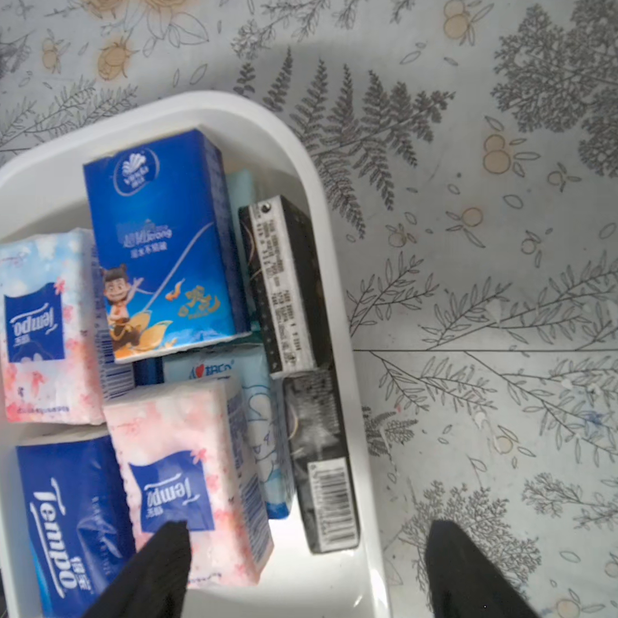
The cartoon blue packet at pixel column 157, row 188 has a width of 5.4 centimetres.
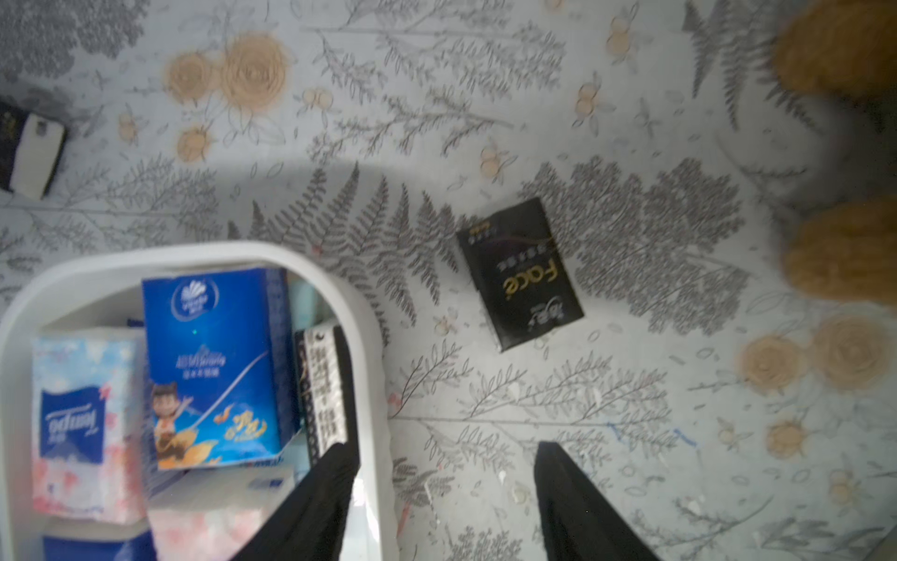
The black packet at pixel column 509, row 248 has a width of 4.3 centimetres.
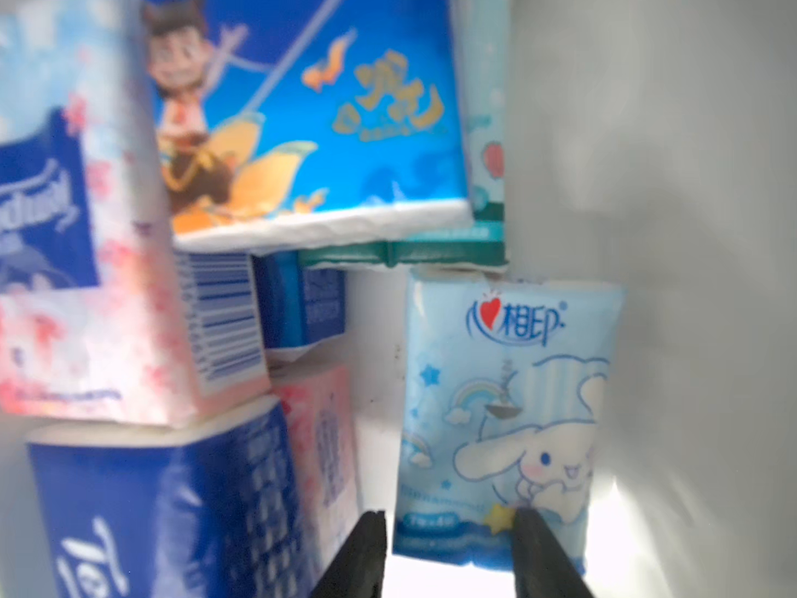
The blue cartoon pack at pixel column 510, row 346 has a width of 4.5 centimetres.
